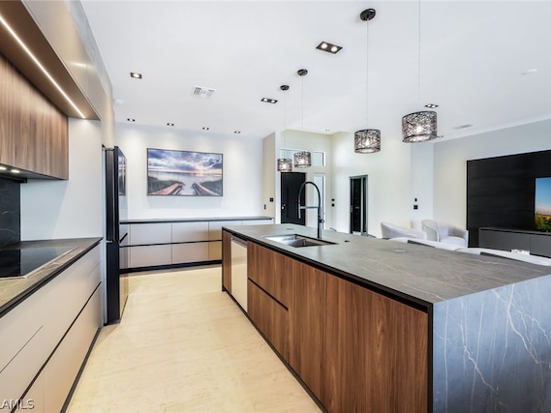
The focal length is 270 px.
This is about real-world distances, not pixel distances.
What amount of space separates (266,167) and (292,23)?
3883 mm

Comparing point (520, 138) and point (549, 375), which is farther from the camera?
point (520, 138)

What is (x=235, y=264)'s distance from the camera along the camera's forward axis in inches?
123

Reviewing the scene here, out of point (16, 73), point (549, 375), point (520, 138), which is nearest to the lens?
point (549, 375)

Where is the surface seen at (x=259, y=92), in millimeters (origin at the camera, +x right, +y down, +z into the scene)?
(-235, -1641, 3839)

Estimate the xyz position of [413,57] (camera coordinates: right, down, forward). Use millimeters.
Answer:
(1505, -1632, 2928)

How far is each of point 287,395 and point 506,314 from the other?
1.32 m

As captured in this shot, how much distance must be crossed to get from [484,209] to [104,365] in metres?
7.10

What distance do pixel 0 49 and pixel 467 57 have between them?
3987 mm

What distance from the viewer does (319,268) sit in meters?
1.55

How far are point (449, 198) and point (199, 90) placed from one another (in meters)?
6.22

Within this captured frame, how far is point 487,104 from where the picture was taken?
14.3 feet

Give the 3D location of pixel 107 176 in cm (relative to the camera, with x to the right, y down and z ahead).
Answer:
(-170, -30, 270)

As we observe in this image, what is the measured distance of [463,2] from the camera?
2.12 m

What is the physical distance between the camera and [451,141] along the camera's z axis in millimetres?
6545

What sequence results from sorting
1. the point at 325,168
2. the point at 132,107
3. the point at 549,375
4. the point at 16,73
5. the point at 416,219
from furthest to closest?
the point at 325,168
the point at 416,219
the point at 132,107
the point at 16,73
the point at 549,375

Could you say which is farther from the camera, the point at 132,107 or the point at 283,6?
the point at 132,107

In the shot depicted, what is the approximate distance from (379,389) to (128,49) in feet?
11.3

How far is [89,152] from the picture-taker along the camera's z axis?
2.61 m

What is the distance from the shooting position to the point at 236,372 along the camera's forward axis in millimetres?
1957

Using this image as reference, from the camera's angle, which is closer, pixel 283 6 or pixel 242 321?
pixel 283 6

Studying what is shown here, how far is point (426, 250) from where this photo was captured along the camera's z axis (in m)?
1.95

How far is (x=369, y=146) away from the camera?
9.62 ft
